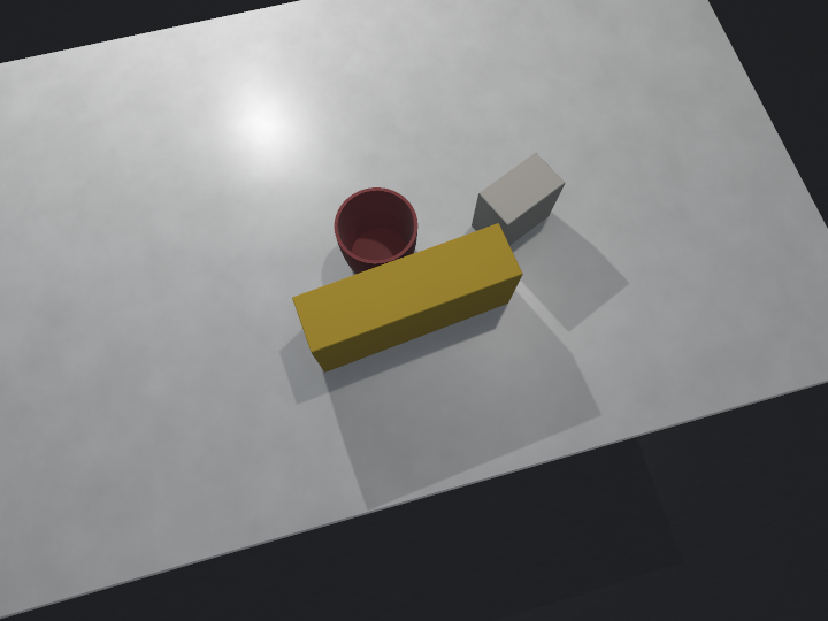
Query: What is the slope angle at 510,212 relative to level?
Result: approx. 0 degrees
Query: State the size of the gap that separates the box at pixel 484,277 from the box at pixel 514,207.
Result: approx. 0.5 inches
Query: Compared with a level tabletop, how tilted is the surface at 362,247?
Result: approx. 0 degrees
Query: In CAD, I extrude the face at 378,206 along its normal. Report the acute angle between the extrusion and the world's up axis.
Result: approx. 86 degrees
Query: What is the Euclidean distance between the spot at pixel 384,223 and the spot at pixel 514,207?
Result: approx. 6.2 inches
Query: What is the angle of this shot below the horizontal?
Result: approx. 73 degrees
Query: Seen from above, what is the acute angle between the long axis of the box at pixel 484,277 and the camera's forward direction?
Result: approx. 68 degrees
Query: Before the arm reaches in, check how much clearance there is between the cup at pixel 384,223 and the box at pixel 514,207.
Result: approx. 2.8 inches
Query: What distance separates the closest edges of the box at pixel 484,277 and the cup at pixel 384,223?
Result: approx. 0.2 inches
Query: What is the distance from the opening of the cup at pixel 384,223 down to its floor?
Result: approx. 3.1 inches
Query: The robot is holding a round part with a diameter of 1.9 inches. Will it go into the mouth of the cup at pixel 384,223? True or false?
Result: true
